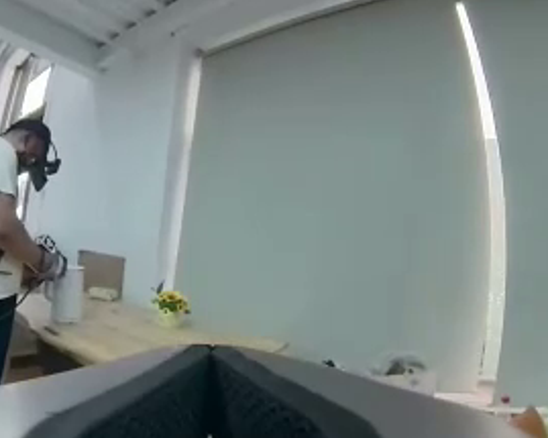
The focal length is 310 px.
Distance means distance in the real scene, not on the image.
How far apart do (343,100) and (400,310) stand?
3.616 feet

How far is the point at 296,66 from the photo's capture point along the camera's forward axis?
5.832 ft

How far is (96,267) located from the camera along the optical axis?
6.842 ft

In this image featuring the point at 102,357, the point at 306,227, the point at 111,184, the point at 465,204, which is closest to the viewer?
the point at 102,357

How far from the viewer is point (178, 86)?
198.4cm

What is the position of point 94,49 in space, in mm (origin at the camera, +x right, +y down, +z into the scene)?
(-1696, -1661, 2411)

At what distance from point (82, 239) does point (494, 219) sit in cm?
277.9

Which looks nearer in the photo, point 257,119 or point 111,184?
point 257,119

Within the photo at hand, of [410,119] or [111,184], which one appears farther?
[111,184]

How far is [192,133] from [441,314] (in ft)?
6.06

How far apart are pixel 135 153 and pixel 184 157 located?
401mm

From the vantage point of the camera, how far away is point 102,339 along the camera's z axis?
102.7 centimetres

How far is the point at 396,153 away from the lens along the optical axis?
1493 millimetres

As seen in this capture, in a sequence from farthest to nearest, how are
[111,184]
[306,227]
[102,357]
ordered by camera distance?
[111,184], [306,227], [102,357]

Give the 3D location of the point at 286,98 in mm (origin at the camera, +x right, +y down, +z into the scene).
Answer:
(88, -717, 1784)

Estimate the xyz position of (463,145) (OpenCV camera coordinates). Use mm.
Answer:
(894, -325, 1358)

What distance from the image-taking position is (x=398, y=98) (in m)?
1.50

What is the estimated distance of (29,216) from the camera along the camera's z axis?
9.639ft

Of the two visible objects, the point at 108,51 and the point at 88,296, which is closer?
the point at 88,296

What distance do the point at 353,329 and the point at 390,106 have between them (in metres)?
1.12

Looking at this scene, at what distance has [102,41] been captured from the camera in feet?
7.75

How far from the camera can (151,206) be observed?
6.272 ft

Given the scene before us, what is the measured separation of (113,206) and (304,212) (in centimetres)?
145.0
